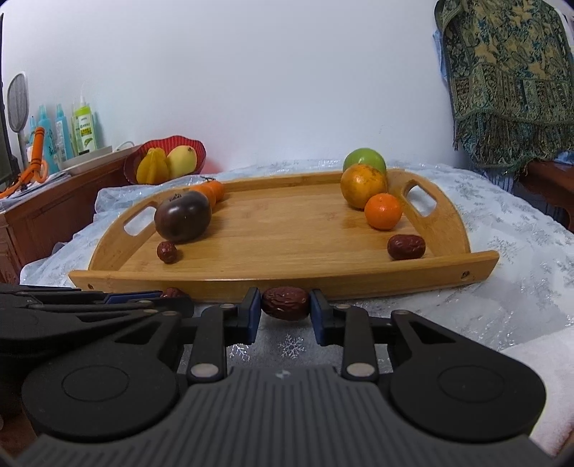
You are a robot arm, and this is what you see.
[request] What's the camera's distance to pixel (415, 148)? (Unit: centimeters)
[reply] approximately 66.7 centimeters
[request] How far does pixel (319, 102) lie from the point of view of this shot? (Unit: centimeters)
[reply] approximately 64.9 centimeters
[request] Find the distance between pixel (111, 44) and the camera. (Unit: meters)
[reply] approximately 0.590 meters
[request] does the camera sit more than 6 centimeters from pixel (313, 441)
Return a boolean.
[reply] false
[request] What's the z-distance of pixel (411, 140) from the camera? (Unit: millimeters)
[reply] approximately 660 millimeters
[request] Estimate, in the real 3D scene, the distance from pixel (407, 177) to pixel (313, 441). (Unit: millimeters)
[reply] approximately 327 millimeters
